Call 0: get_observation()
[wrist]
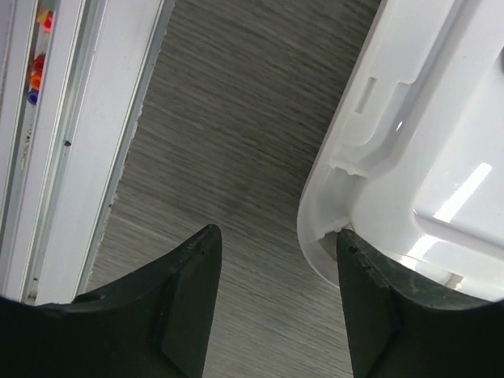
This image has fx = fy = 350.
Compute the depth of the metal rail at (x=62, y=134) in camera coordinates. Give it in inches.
6.6
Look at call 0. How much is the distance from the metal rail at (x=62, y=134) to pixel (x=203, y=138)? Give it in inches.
2.8
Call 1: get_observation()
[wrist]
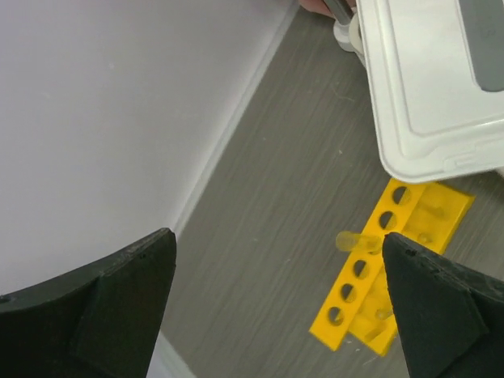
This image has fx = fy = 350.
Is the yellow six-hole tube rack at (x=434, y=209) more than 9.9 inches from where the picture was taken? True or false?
True.
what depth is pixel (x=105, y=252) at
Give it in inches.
25.3
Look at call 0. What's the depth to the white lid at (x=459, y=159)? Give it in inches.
5.0
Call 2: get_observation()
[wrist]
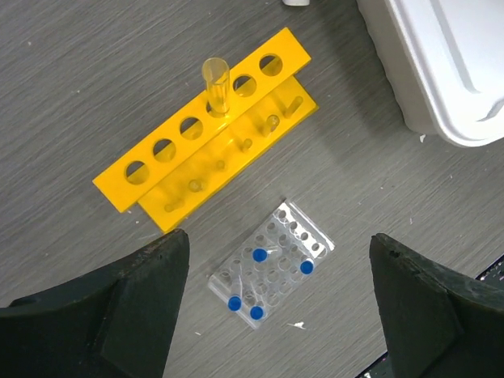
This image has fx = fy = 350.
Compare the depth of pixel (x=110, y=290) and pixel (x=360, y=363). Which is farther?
pixel (x=360, y=363)
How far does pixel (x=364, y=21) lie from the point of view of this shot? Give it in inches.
16.6
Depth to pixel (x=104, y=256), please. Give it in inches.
16.3
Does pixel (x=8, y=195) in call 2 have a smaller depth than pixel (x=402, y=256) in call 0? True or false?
False.
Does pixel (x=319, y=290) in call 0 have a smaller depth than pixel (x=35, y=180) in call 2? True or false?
True.
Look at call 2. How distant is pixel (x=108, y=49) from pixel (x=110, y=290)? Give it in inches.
15.6
